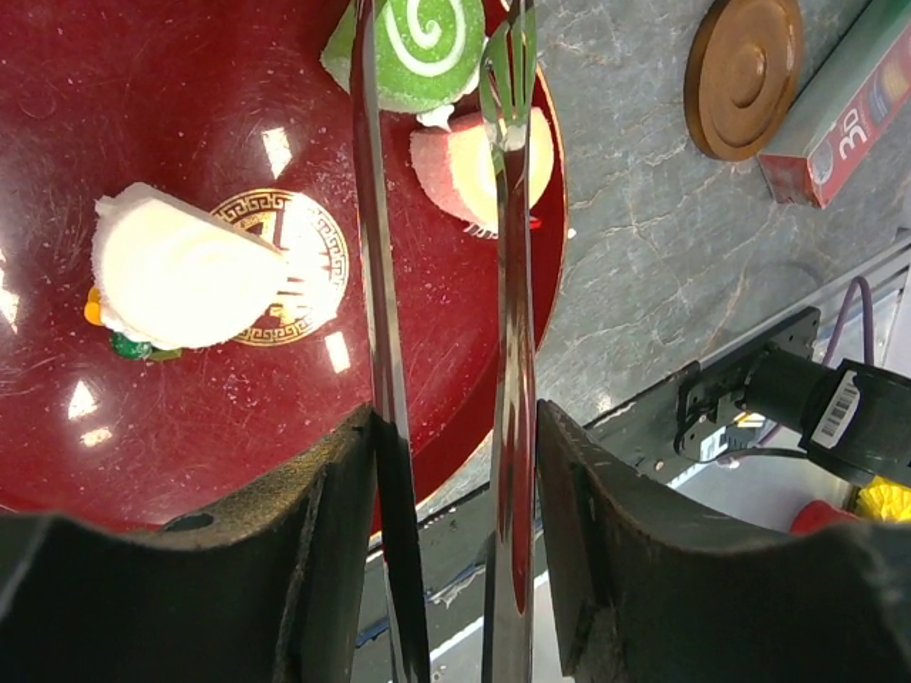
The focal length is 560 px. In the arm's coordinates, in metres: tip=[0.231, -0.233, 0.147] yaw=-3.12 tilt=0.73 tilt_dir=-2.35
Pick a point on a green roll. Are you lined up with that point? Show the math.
Green roll: at (429, 39)
Spot straight below the gripper: (456, 416)
Error right in the picture ≈ 0.047 m (as if seen from straight overhead; perspective puts the point's pixel left of the landing spot)
Error up in the picture ≈ 0.102 m
Picture right, in the arm's axes = (cos(yaw), sin(yaw)) = (cos(-3.12), sin(-3.12)) = (-1.000, -0.022)
Picture up, in the arm's axes = (-sin(yaw), cos(yaw)) = (0.022, -1.000)
Move = error right · picture right + error up · picture up = 0.047 · (-1.000, -0.022) + 0.102 · (0.022, -1.000) = (-0.045, -0.103) m
New position = tip + move = (0.231, -0.233) + (-0.045, -0.103) = (0.186, -0.336) m
Distance to move = √((-0.045)² + (-0.103)²) = 0.112 m
Lined up (within 0.02 m)? 0.112 ≥ 0.02, so no
